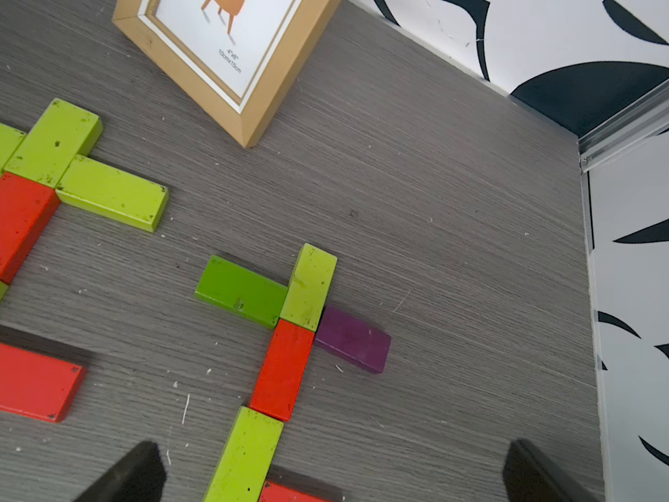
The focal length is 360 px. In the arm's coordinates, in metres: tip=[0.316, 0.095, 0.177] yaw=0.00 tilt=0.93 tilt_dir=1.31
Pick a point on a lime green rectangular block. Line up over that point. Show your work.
Lime green rectangular block: at (63, 136)
Going straight down, the gripper lands at: (264, 439)
Gap right in the picture ≈ -0.152 m
Gap up in the picture ≈ 0.172 m
Picture right, in the arm's axes = (cos(yaw), sin(yaw)) = (cos(0.00), sin(0.00)) = (1.000, 0.000)
Picture up, in the arm's axes = (-sin(yaw), cos(yaw)) = (0.000, 1.000)
Move = gap right × picture right + gap up × picture up = -0.152 × (1.000, 0.000) + 0.172 × (0.000, 1.000) = (-0.152, 0.172) m
Target = tip + move = (0.316, 0.095) + (-0.152, 0.172) = (0.164, 0.267) m
Distance to move = √((-0.152)² + 0.172²) = 0.230 m
Lined up before the move (within 0.02 m)? 0.230 ≥ 0.02, so no
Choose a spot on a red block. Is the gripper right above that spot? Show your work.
Red block: at (6, 378)
Going straight down, the gripper lands at: (264, 439)
Gap right in the picture ≈ -0.142 m
Gap up in the picture ≈ 0.028 m
Picture right, in the arm's axes = (cos(yaw), sin(yaw)) = (cos(0.00), sin(0.00)) = (1.000, 0.000)
Picture up, in the arm's axes = (-sin(yaw), cos(yaw)) = (0.000, 1.000)
Move = gap right × picture right + gap up × picture up = -0.142 × (1.000, 0.000) + 0.028 × (0.000, 1.000) = (-0.142, 0.028) m
Target = tip + move = (0.316, 0.095) + (-0.142, 0.028) = (0.174, 0.123) m
Distance to move = √((-0.142)² + 0.028²) = 0.145 m
Lined up (within 0.02 m)? 0.145 ≥ 0.02, so no
